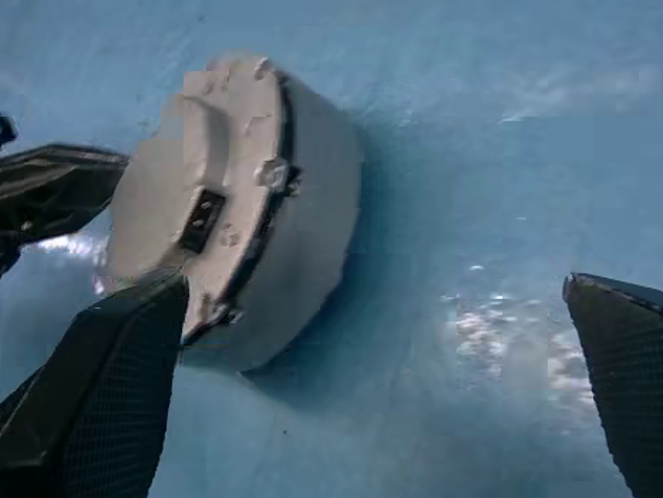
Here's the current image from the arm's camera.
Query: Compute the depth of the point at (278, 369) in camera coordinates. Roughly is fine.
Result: From where the picture was taken, the point at (278, 369) is about 19 cm away.
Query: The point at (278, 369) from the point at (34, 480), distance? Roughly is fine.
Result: A straight line from the point at (278, 369) to the point at (34, 480) would be 14 cm long.
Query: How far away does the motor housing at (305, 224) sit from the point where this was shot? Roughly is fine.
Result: From the viewpoint of this photo, the motor housing at (305, 224) is 15 cm away.
